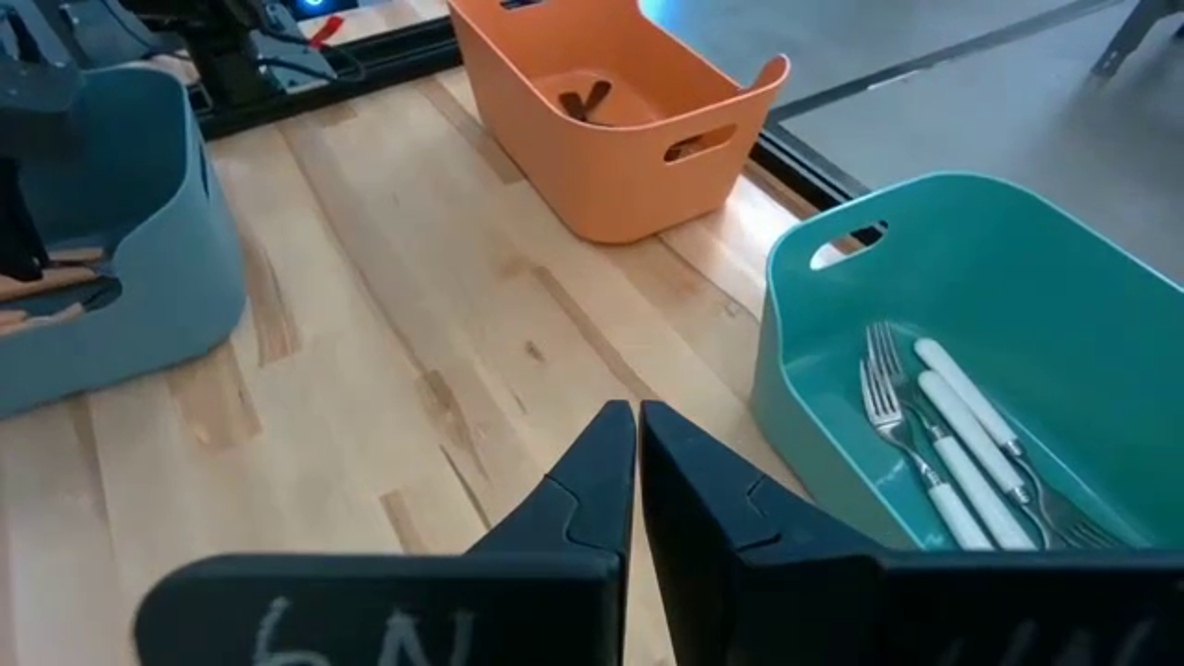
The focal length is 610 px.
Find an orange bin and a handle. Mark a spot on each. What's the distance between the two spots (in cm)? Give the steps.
Orange bin: at (635, 167), depth ~ 39.9 cm
Handle: at (931, 352), depth ~ 40.3 cm
Gap in the image plane ~ 23.4 cm
Depth gap = 40.3 - 39.9 = 0.4 cm
Total distance = sqrt(gap in the image plane**2 + depth gap**2) = sqrt(23.4**2 + 0.4**2) = 23.4 cm
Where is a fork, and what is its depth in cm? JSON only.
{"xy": [881, 406], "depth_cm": 38.0}
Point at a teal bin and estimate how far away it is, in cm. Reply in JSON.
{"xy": [988, 276], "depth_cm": 37.3}
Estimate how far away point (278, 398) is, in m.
0.38
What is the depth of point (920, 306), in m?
0.41
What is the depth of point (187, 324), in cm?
38.2
